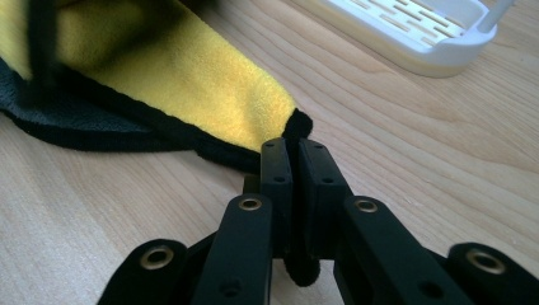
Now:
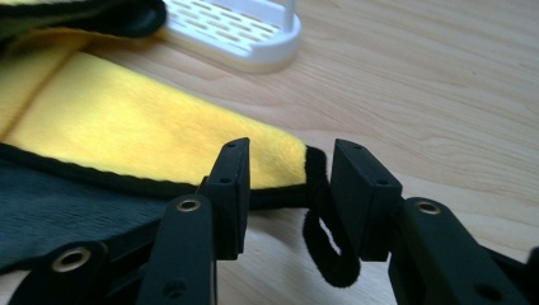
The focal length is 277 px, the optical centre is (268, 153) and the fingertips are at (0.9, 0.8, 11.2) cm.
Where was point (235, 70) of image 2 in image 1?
[397, 66]
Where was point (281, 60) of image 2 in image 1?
[460, 65]
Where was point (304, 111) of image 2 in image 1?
[487, 136]
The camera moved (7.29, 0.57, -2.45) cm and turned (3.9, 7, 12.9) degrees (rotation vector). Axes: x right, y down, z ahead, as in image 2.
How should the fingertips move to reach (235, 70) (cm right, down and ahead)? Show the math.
Same point in image 1: (397, 66)
Lens distortion: small
Without the rotation = (397, 66) rotated by (-3.9, -7, -12.9) degrees = (337, 68)
Shift in x = 337 - 235 = 102 px
Pixels from centre = 337 - 268 = 69 px
Depth = (focal length × move right - pixels from centre × move ahead) / shift = (277 × 7.29 - 69 × (-2.45)) / 102 = (2019.33 - (-169.05)) / 102 = 2188.38 / 102 = 21.5 cm
Right of the camera = (x - centre x) × depth / focal length = (235 - 268) × 21.5 / 277 = -2.6 cm
Down from the camera = (y - centre y) × depth / focal length = (70 - 153) × 21.5 / 277 = -6.4 cm
Offset = (right, down, depth) - fingertips = (-2.6, -6.4, 21.5) - (0.9, 0.8, 11.2) = (-3.5, -7.2, 10.3) cm
Would the fingertips close on that exact spot? no
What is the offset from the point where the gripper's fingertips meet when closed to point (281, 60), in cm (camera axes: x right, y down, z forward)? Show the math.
Same point in image 1: (460, 65)
Lens distortion: small
Without the rotation = (460, 65) rotated by (-3.9, -7, -12.9) degrees = (391, 57)
Shift in x = 391 - 281 = 110 px
Pixels from centre = 391 - 268 = 123 px
Depth = (focal length × move right - pixels from centre × move ahead) / shift = (277 × 7.29 - 123 × (-2.45)) / 110 = (2019.33 - (-301.35)) / 110 = 2320.68 / 110 = 21.1 cm
Right of the camera = (x - centre x) × depth / focal length = (281 - 268) × 21.1 / 277 = 1.0 cm
Down from the camera = (y - centre y) × depth / focal length = (60 - 153) × 21.1 / 277 = -7.1 cm
Offset = (right, down, depth) - fingertips = (1.0, -7.1, 21.1) - (0.9, 0.8, 11.2) = (0.1, -7.9, 9.9) cm
Would the fingertips close on that exact spot? no
